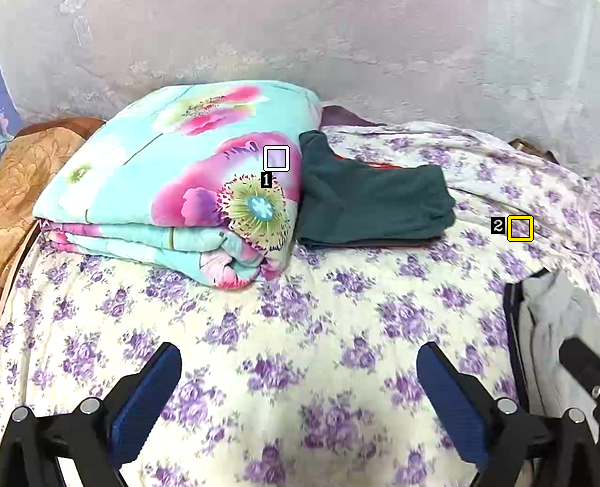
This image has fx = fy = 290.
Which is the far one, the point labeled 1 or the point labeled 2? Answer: The point labeled 2
